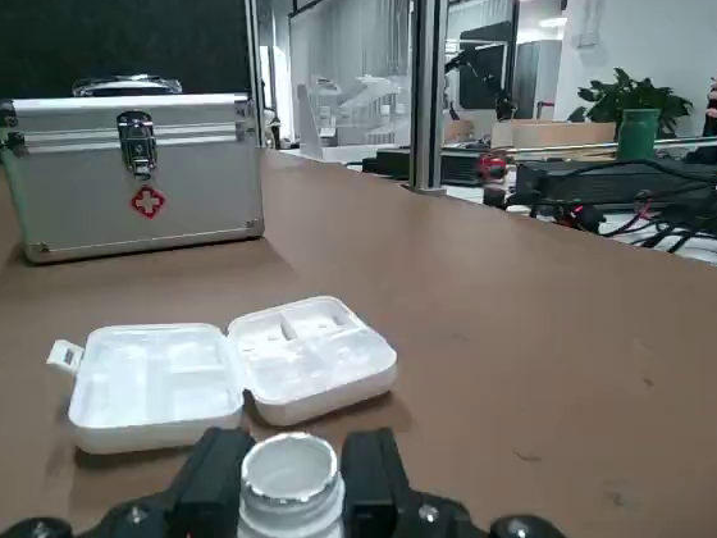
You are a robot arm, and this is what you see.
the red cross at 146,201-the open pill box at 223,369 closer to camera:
the open pill box
